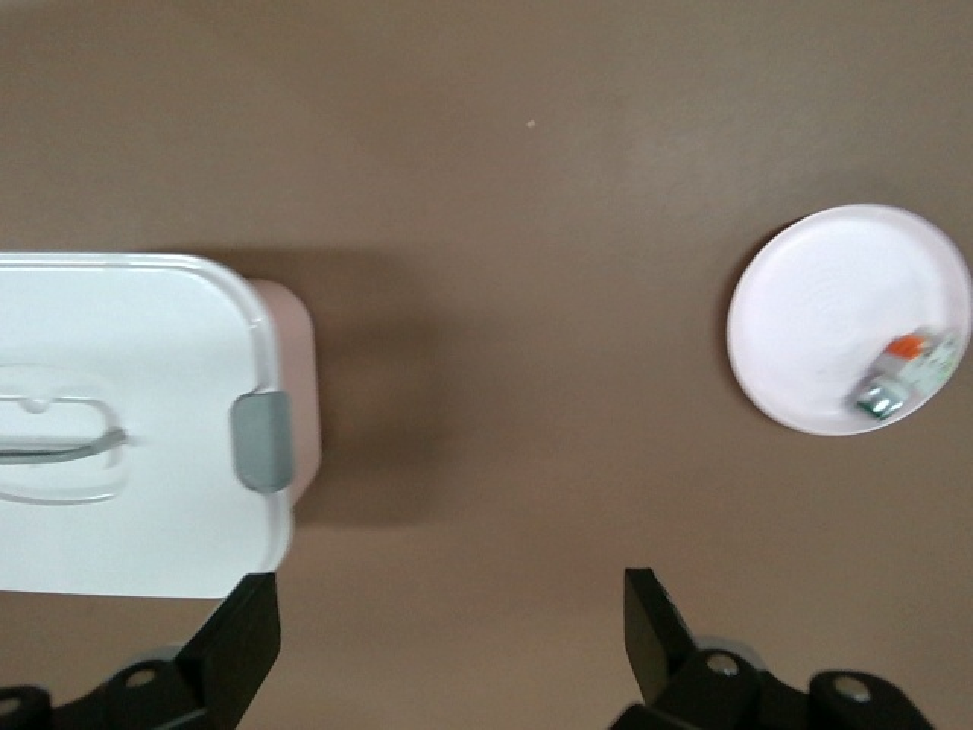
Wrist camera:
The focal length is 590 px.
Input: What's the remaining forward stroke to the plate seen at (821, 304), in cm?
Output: 32.4 cm along the approach axis.
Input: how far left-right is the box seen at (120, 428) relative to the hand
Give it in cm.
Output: Roughly 23.1 cm to the left.
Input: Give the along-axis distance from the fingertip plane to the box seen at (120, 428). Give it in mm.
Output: That'd be 225 mm.
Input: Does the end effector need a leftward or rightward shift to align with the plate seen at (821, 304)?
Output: The plate seen at (821, 304)? right.
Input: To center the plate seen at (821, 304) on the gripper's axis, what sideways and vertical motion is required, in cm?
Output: Move the gripper 28.7 cm to the right and 7.4 cm up.
